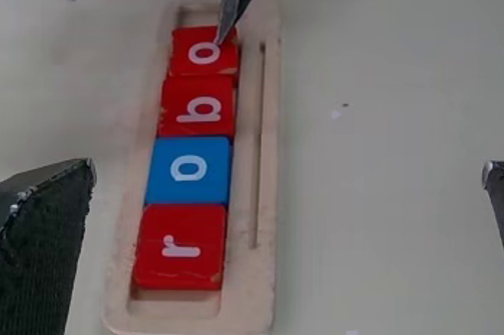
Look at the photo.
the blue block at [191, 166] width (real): 30 mm
